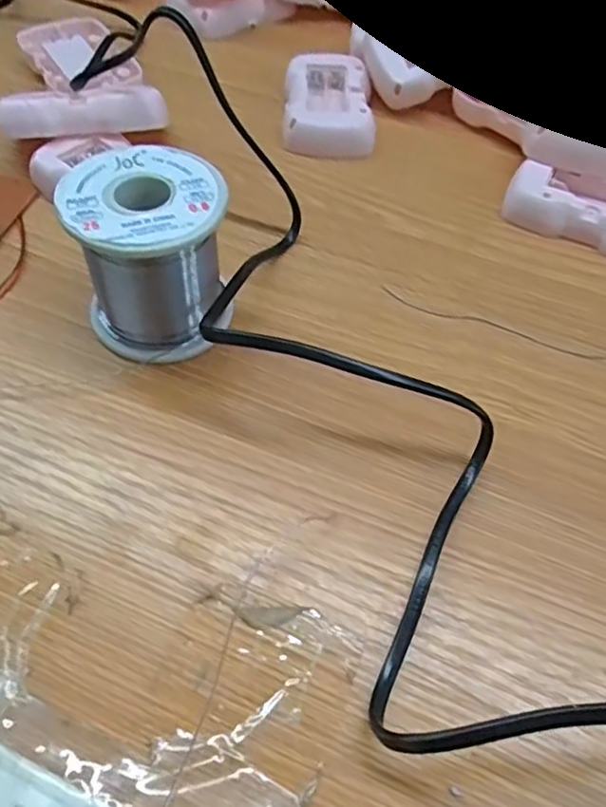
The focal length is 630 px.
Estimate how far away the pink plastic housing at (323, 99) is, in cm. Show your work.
Edges: (329, 53), (329, 158)
True size ≈ 6.3 cm
Size in the image = 158 - 53 = 105 px
Depth = focal length · true size / size in the image = 630 · 6.3 / 105 = 37.8 cm
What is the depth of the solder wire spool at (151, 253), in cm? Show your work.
Edges: (140, 145), (140, 362)
True size ≈ 9.0 cm
Size in the image = 362 - 145 = 217 px
Depth = focal length · true size / size in the image = 630 · 9.0 / 217 = 26.1 cm
